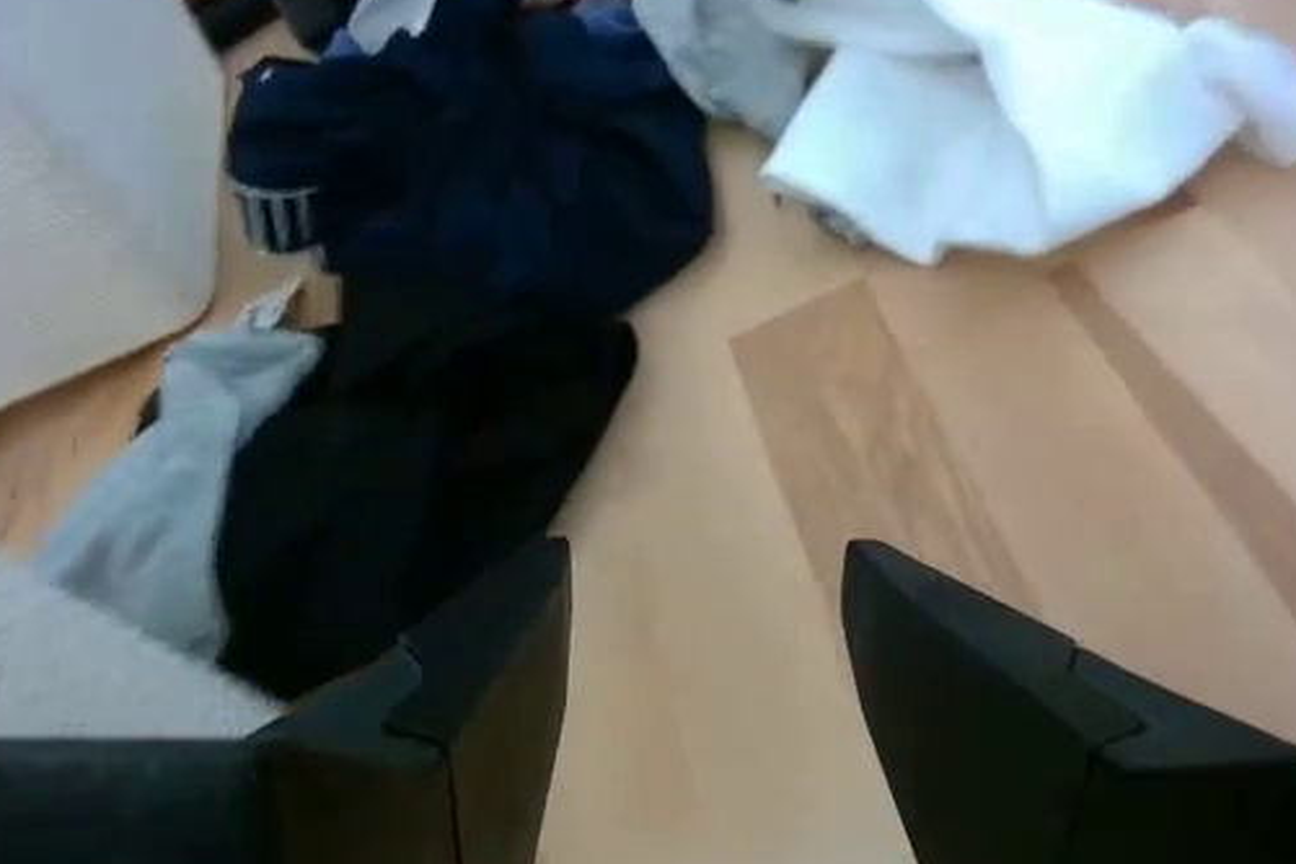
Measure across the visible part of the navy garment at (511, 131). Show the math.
Real span ≈ 17.3 cm
Endpoints: (245, 87), (707, 164)
Apparent span = √((707 - 245)² + (164 - 87)²) = 468 px
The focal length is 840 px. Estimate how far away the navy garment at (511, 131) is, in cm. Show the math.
Distance = focal length × real span / apparent span = 840 × 17.3 / 468 = 31.1 cm
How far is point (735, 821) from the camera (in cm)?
19.2
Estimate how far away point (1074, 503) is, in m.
0.198
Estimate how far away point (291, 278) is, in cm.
38.9
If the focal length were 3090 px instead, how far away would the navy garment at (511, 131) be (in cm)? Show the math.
Distance = focal length × real span / apparent span = 3090 × 17.3 / 468 = 114.2 cm
